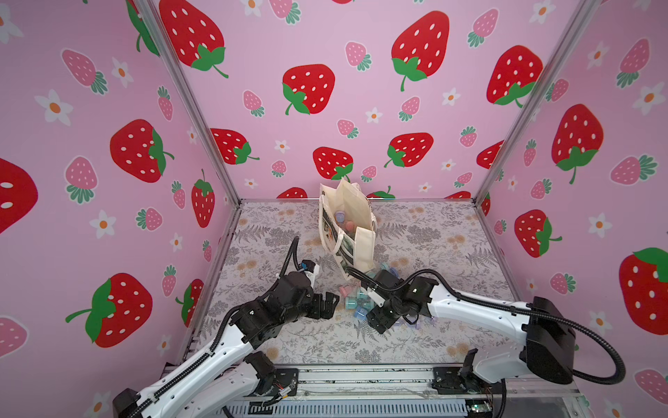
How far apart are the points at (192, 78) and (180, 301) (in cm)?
74.7
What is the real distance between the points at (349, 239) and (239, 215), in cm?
64.2
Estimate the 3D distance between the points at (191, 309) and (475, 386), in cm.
93.1
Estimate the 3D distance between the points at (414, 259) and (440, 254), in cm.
11.3
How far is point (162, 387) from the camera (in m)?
0.42
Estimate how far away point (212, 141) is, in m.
1.00
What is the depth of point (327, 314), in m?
0.66
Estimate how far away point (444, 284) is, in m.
0.55
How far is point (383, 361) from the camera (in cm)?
79.4
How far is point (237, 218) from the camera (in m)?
1.18
